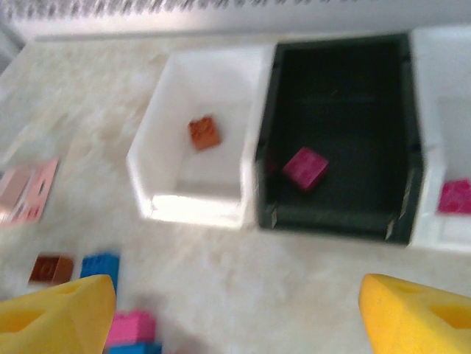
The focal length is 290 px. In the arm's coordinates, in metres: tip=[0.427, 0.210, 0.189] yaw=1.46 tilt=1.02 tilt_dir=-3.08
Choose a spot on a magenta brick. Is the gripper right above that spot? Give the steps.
Magenta brick: pixel (455, 199)
Where the gripper would land: (293, 328)
Gap right in the picture ≈ 0.139 m
Gap up in the picture ≈ 0.086 m
Picture right, in the arm's axes = (cos(yaw), sin(yaw)) = (cos(1.46), sin(1.46)) = (0.111, 0.994)
Picture up, in the arm's axes = (-sin(yaw), cos(yaw)) = (-0.994, 0.111)
Move = gap right × picture right + gap up × picture up = 0.139 × (0.111, 0.994) + 0.086 × (-0.994, 0.111) = (-0.070, 0.148) m
Goal = tip + move = (0.427, 0.210) + (-0.070, 0.148) = (0.357, 0.358) m
Length of the move = √((-0.070)² + 0.148²) = 0.164 m
Lined up (within 0.02 m)? 0.164 ≥ 0.02, so no
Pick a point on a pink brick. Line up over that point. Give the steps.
Pink brick: pixel (306, 169)
Where the gripper would land: (293, 328)
Gap right in the picture ≈ 0.029 m
Gap up in the picture ≈ 0.134 m
Picture right, in the arm's axes = (cos(yaw), sin(yaw)) = (cos(1.46), sin(1.46)) = (0.111, 0.994)
Picture up, in the arm's axes = (-sin(yaw), cos(yaw)) = (-0.994, 0.111)
Move = gap right × picture right + gap up × picture up = 0.029 × (0.111, 0.994) + 0.134 × (-0.994, 0.111) = (-0.130, 0.044) m
Goal = tip + move = (0.427, 0.210) + (-0.130, 0.044) = (0.297, 0.254) m
Length of the move = √((-0.130)² + 0.044²) = 0.137 m
Lined up to begin with (within 0.02 m)? 0.137 ≥ 0.02, so no
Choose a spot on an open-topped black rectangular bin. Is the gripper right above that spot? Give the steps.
Open-topped black rectangular bin: pixel (341, 96)
Where the gripper would land: (293, 328)
Gap right in the picture ≈ 0.078 m
Gap up in the picture ≈ 0.228 m
Picture right, in the arm's axes = (cos(yaw), sin(yaw)) = (cos(1.46), sin(1.46)) = (0.111, 0.994)
Picture up, in the arm's axes = (-sin(yaw), cos(yaw)) = (-0.994, 0.111)
Move = gap right × picture right + gap up × picture up = 0.078 × (0.111, 0.994) + 0.228 × (-0.994, 0.111) = (-0.218, 0.103) m
Goal = tip + move = (0.427, 0.210) + (-0.218, 0.103) = (0.209, 0.313) m
Length of the move = √((-0.218)² + 0.103²) = 0.241 m
Lined up (within 0.02 m)? 0.241 ≥ 0.02, so no
